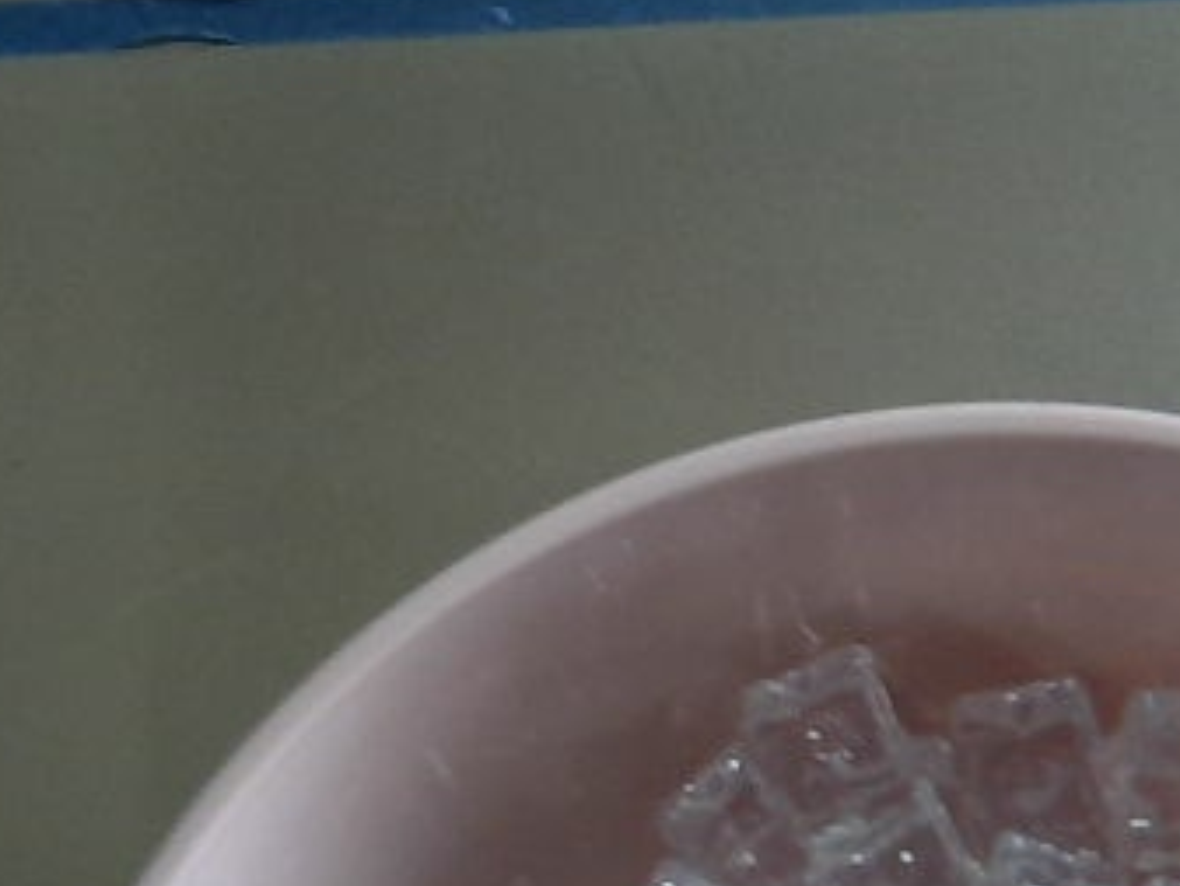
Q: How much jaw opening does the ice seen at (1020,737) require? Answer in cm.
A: 1.8 centimetres
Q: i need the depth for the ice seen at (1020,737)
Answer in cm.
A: 21.8 centimetres
